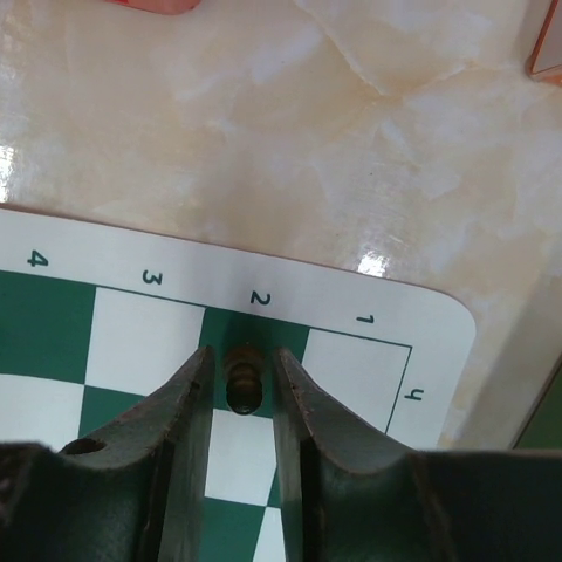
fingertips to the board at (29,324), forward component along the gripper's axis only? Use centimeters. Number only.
1

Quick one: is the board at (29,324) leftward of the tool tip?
yes

